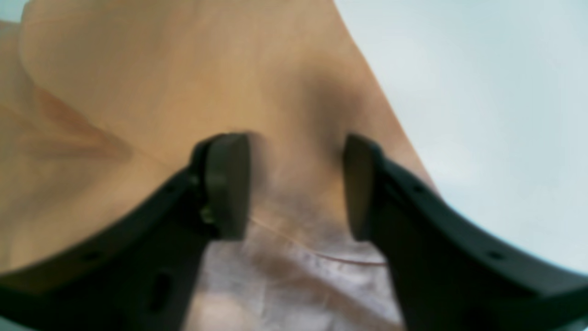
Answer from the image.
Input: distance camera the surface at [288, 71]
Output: 130 mm
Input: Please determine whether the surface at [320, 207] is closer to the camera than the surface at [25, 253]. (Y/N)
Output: Y
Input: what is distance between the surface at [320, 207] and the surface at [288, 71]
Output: 71 mm
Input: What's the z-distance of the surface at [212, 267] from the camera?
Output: 127 mm
